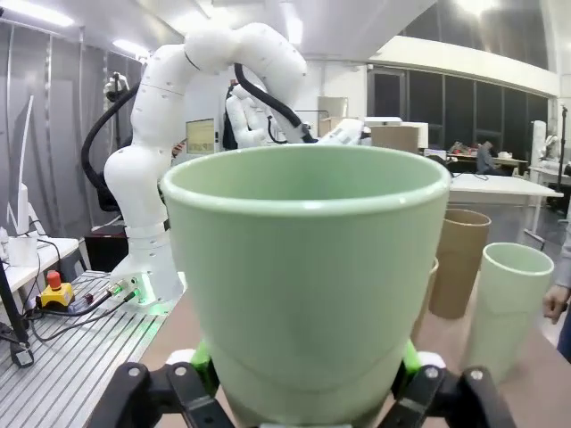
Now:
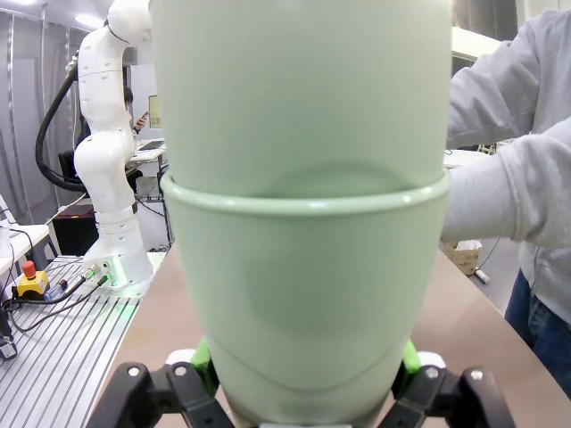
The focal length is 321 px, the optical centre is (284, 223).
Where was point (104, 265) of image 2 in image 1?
[132, 281]
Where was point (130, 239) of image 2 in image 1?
[161, 256]
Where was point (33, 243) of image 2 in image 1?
[61, 255]
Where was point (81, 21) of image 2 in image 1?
[119, 46]
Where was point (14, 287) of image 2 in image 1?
[38, 297]
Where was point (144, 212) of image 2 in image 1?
hidden
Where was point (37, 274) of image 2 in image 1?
[62, 285]
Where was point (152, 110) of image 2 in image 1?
[190, 136]
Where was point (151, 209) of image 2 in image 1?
hidden
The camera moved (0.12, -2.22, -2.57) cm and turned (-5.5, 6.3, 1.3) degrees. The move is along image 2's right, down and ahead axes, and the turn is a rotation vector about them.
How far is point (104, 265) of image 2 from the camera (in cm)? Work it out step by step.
Match in image 1: (132, 281)
Lens distortion: too large to triangulate
Depth ≈ 74.7 cm
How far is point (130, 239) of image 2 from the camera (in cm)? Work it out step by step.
Match in image 1: (161, 256)
Lens distortion: too large to triangulate
Depth ≈ 76.6 cm
